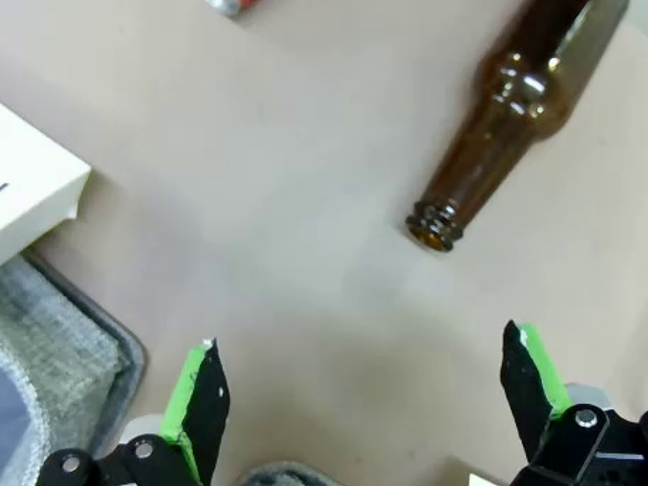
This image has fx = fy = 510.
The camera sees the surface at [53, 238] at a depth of 23 cm.
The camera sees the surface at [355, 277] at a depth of 24 cm.
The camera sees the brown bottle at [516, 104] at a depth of 23 cm.
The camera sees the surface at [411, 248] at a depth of 25 cm.
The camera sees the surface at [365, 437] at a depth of 24 cm.
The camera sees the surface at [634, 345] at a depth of 25 cm.
